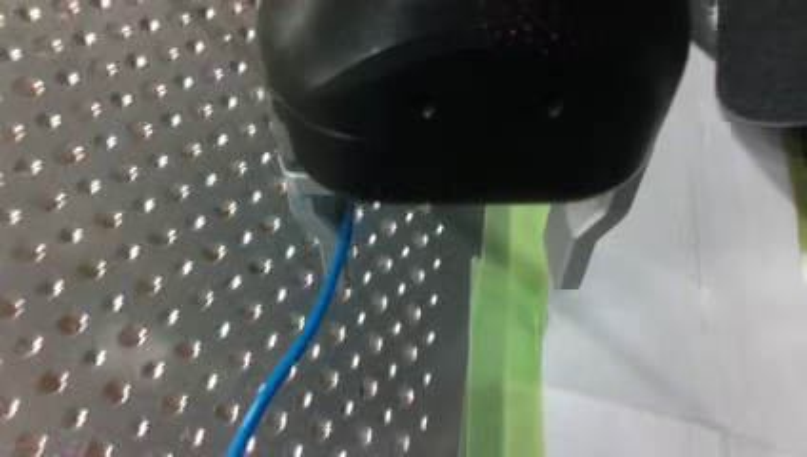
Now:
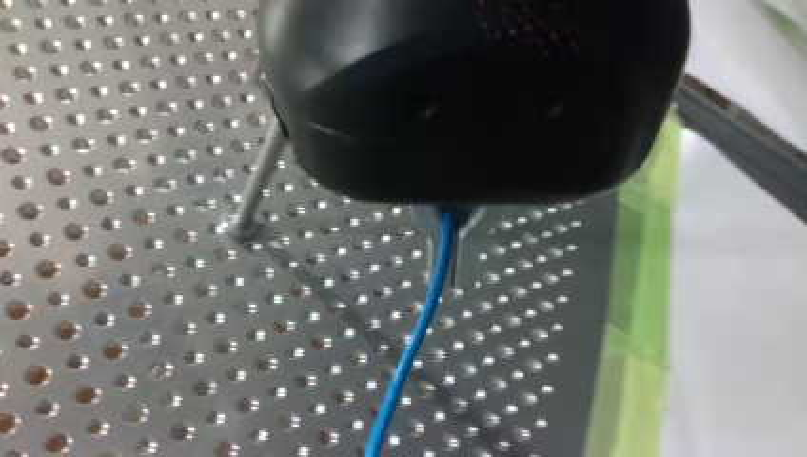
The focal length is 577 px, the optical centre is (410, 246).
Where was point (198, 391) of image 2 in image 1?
[74, 117]
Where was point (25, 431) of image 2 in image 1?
out of view
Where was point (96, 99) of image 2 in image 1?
out of view
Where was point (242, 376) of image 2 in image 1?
[123, 104]
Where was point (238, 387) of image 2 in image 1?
[121, 114]
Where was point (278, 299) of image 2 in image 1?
[152, 29]
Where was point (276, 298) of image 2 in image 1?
[149, 27]
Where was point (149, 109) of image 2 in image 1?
out of view
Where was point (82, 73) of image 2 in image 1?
out of view
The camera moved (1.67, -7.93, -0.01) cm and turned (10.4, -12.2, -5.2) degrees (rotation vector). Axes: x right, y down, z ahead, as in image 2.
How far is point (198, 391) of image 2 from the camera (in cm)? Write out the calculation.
Same point in image 1: (74, 117)
Lens distortion: small
Corrected for the turn = (74, 117) rotated by (-10.4, 12.2, 5.2) degrees = (235, 209)
Parallax in y = 209 - 391 = -182 px
Pixels from centre = 209 - 246 = -37 px
Depth = (focal length * move down - pixels from centre * move ahead) / parallax = (577 * (-7.93) - (-37) * (-0.01)) / (-182) = (-4575.61 - 0.37) / (-182) = -4575.98 / (-182) = 25.1 cm
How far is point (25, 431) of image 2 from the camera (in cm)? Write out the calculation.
Same point in image 1: out of view, so can't triangulate
Estimated depth ≈ 22.1 cm
